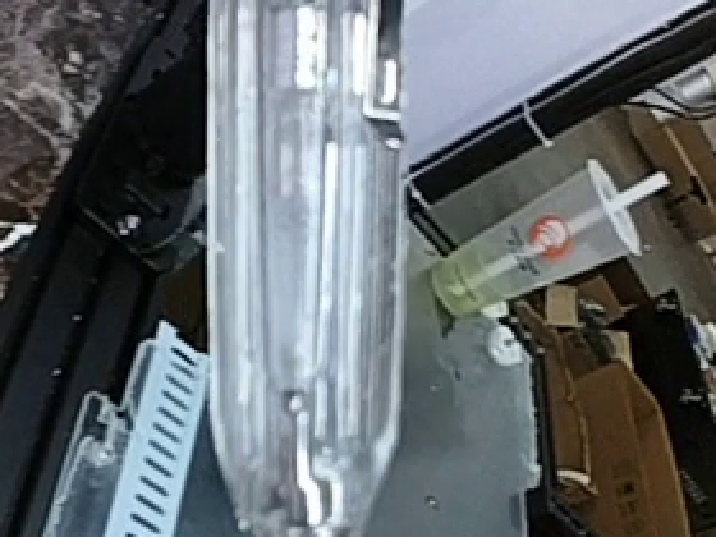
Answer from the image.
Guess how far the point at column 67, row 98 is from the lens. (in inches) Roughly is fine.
20 inches
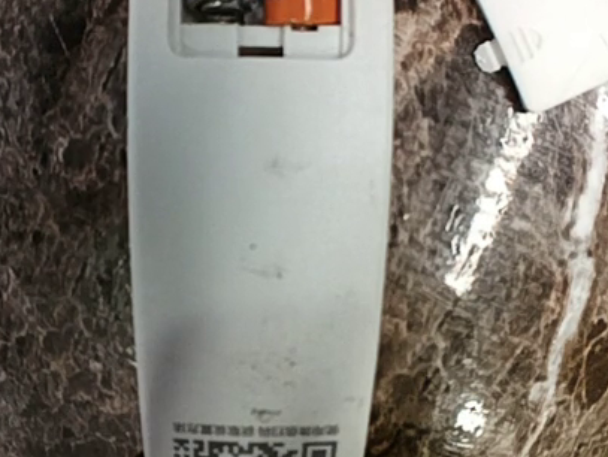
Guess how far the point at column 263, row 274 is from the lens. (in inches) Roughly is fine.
3 inches
